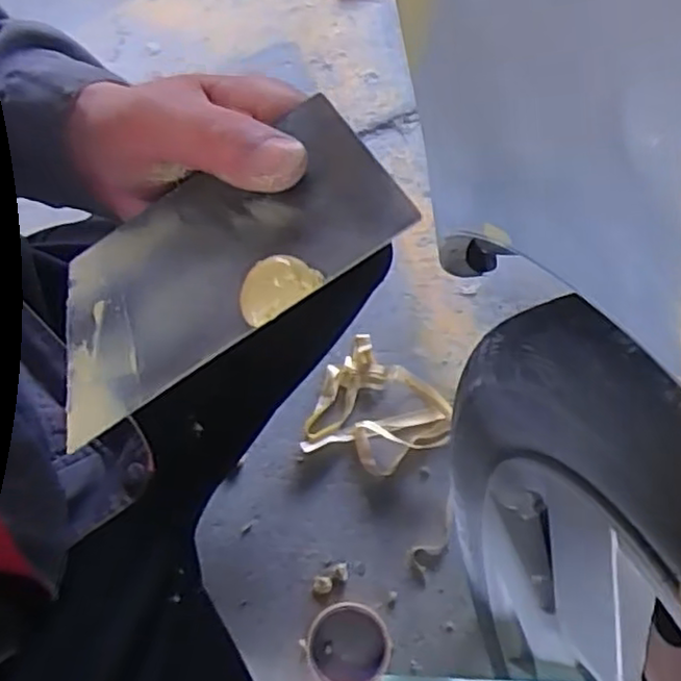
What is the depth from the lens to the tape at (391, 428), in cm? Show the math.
Edge pixels: (320, 389), (448, 439)
True size across the line of sight ≈ 16.2 cm
Size in the image = √((448 − 320)² + (439 − 389)²) = 137 px
Focal length ≈ 700 px
Depth = focal length × true size / size in the image = 700 × 16.2 / 137 = 82.8 cm
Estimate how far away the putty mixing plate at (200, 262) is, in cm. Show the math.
Edge pixels: (67, 440), (417, 208)
True size across the line of sight ≈ 14.0 cm
Size in the image = √((417 − 67)² + (440 − 208)²) = 420 px
Depth = focal length × true size / size in the image = 700 × 14.0 / 420 = 23.3 cm
